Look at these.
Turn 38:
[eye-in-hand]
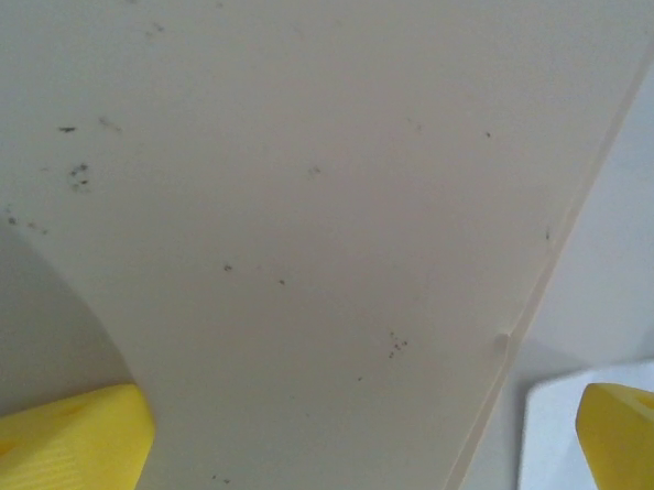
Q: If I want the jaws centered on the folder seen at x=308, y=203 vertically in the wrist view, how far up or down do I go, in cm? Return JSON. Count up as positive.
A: {"up_cm": 3.6}
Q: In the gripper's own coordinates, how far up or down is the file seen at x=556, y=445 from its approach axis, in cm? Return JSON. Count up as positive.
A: {"up_cm": -4.8}
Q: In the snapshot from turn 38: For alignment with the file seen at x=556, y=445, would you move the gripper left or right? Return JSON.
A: {"answer": "right"}
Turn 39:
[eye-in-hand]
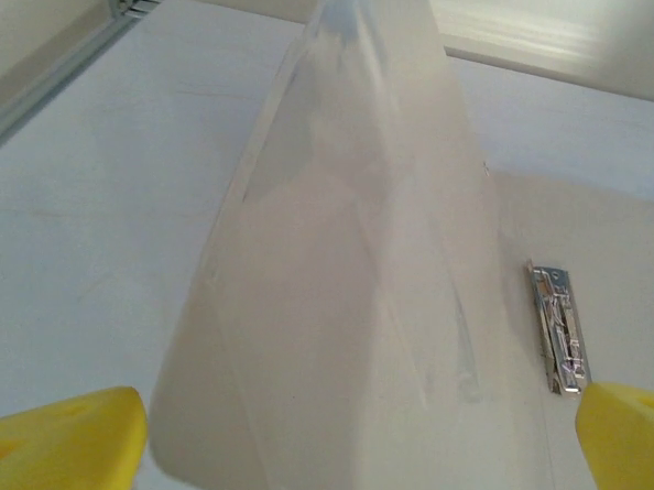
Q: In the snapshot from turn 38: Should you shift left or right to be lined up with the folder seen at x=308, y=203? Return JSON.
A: {"answer": "left"}
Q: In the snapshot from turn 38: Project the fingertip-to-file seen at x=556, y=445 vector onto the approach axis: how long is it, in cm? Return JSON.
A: {"answer_cm": 3.0}
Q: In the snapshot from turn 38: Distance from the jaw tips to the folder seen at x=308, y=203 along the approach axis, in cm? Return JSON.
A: {"answer_cm": 2.9}
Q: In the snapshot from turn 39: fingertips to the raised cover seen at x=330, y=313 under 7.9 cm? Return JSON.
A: {"answer": false}
